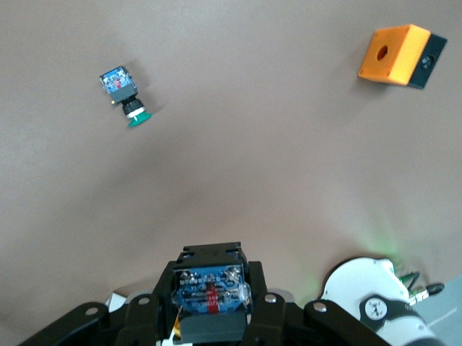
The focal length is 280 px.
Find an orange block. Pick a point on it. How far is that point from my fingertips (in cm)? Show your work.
Where the fingertips would meet: pixel (214, 275), depth ≈ 16.4 cm
Orange block: pixel (396, 54), depth ≈ 38.5 cm
Forward = object depth - fingertip depth = 38.5 - 16.4 = 22.1 cm
Right of the fingertips ≈ 23.9 cm
Down from the fingertips ≈ -22.7 cm
Straight-line distance = √(forward² + right² + down²) = √(22.1² + 23.9² + (-22.7)²) = 39.7 cm
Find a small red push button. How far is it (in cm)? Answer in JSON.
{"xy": [210, 286], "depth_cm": 13.3}
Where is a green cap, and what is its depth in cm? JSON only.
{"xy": [140, 119], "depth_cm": 39.3}
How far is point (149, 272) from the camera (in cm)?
53.2
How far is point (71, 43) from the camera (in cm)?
37.2
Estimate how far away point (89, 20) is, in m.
0.37
